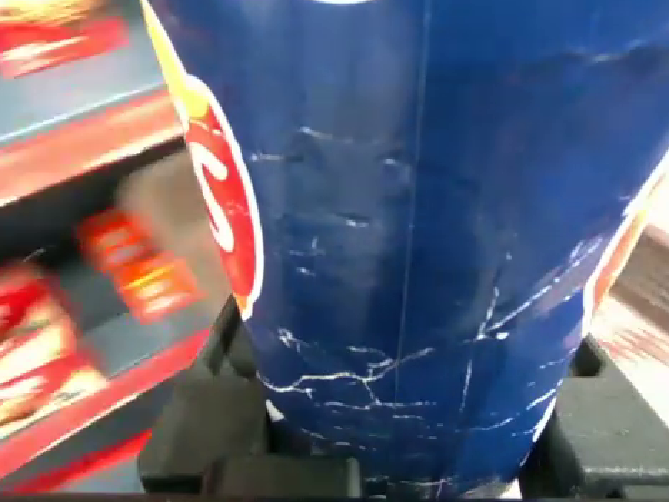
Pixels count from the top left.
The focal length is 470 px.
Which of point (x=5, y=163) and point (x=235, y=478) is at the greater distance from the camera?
point (x=5, y=163)
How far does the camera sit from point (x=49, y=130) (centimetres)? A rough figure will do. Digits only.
41
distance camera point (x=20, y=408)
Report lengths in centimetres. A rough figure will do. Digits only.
60
